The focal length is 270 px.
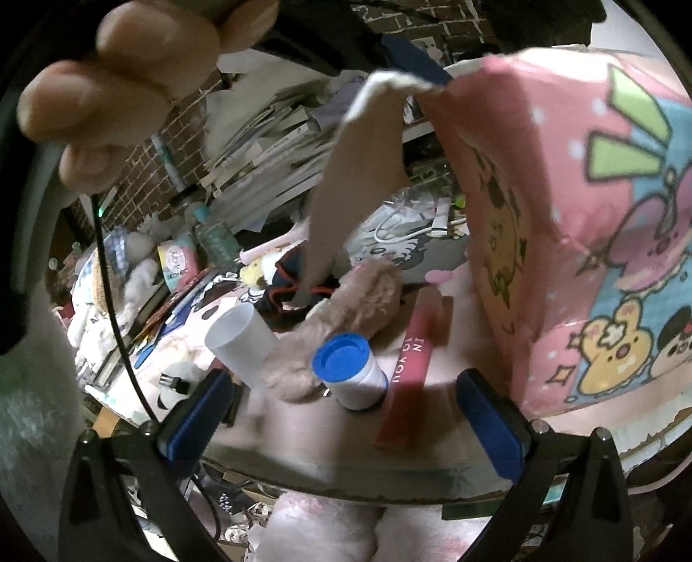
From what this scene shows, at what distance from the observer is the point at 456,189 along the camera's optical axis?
279 mm

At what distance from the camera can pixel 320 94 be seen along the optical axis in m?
0.391

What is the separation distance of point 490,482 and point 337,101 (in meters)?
0.436

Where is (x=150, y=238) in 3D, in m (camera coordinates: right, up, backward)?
(-0.359, 0.100, -0.384)

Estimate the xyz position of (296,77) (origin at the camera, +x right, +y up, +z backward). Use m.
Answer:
(-0.091, 0.396, -0.360)

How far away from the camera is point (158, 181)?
0.736 meters

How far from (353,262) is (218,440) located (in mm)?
197

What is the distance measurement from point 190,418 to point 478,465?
114mm

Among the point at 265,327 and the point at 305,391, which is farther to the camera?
the point at 265,327

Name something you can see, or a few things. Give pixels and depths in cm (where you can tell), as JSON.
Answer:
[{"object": "beige plush toy", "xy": [346, 307], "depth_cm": 14.7}, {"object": "glass tabletop", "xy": [389, 471]}, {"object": "blue cap", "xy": [350, 372], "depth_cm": 11.5}, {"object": "pink cartoon-printed box", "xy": [584, 216]}, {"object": "white cylinder", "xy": [242, 342], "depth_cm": 14.7}, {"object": "red tube", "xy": [411, 359], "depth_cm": 12.6}]

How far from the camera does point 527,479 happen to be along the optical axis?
0.042 metres

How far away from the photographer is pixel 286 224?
1.088ft

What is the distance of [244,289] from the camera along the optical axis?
315 mm

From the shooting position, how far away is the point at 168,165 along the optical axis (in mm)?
614

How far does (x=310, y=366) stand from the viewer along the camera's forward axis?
0.127 m

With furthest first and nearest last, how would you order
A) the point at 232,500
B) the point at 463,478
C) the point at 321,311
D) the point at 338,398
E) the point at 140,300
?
1. the point at 232,500
2. the point at 140,300
3. the point at 321,311
4. the point at 338,398
5. the point at 463,478

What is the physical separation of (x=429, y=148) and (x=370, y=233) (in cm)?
18.9

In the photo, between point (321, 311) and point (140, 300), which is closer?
point (321, 311)
